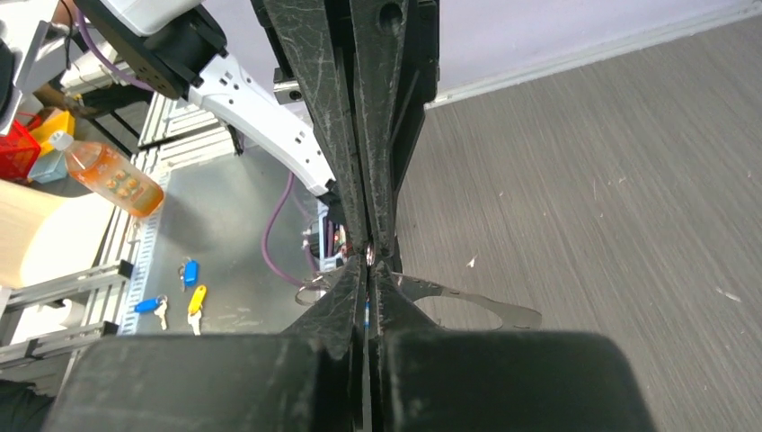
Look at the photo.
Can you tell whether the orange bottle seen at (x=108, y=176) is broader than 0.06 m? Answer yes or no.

Yes

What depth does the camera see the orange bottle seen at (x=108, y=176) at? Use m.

Around 0.674 m.

